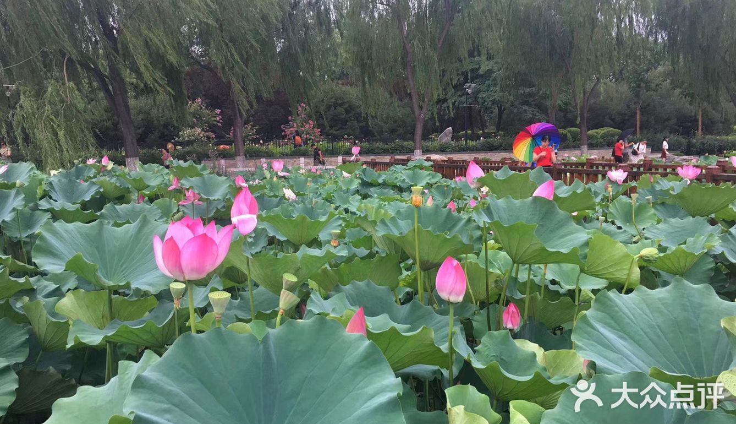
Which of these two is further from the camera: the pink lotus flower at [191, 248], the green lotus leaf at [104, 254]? green lotus leaf
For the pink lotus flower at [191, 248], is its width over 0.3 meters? no
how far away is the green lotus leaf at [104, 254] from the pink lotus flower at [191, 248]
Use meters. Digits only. 0.89
